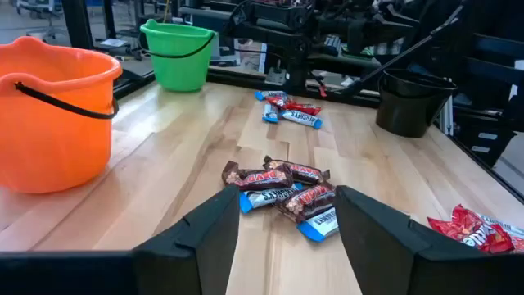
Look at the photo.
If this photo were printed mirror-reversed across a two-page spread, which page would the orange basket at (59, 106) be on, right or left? Right.
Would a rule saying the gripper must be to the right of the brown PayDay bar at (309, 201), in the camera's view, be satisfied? No.
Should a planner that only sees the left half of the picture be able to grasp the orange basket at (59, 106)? Yes.
